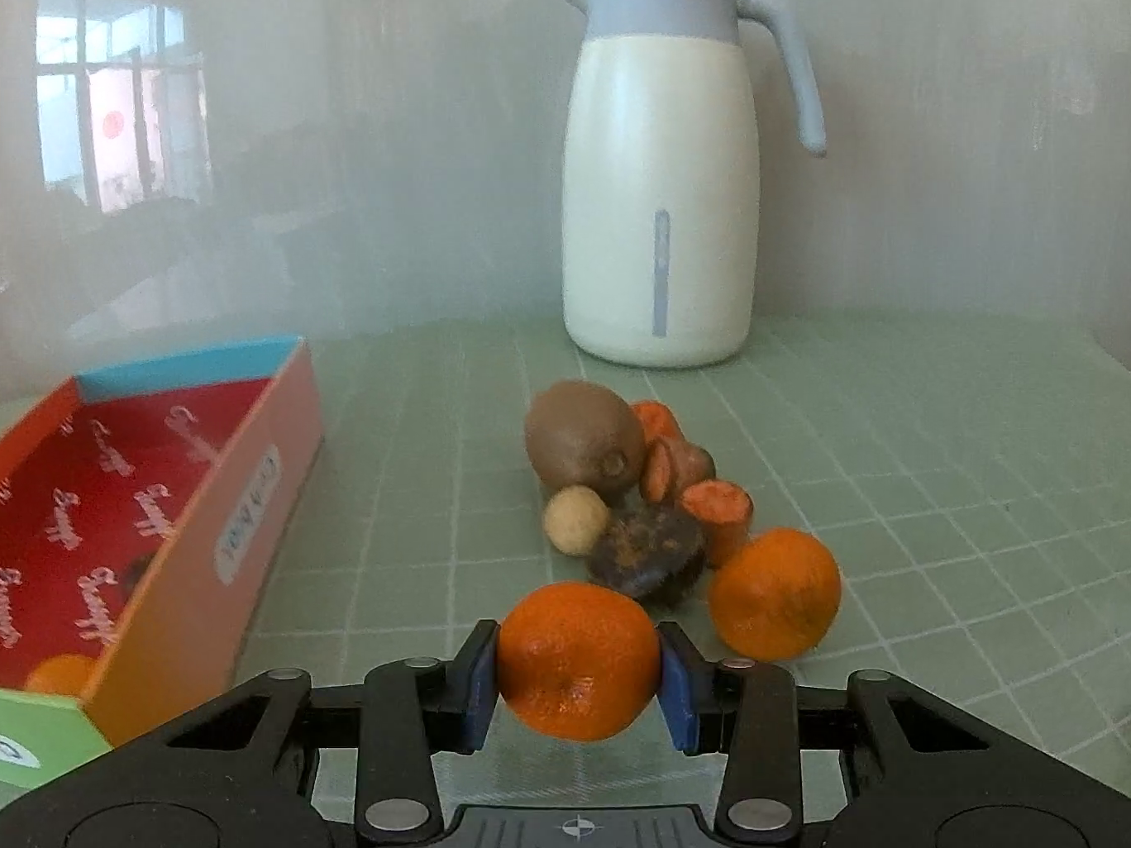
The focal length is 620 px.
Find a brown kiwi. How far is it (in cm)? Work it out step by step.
Location: (581, 433)
Edge pixels: (525, 426), (644, 452)
Apparent size = sqrt((644 - 525)^2 + (452 - 426)^2) = 122 px
Real size: about 5.0 cm
Distance = focal length * real size / apparent size = 620 * 5.0 / 122 = 25.4 cm
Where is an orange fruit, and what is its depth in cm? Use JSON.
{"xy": [577, 649], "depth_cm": 12.0}
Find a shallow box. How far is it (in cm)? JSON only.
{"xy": [94, 564], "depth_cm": 22.1}
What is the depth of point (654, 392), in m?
0.35
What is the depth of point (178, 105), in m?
0.35
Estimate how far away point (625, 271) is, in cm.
35.0
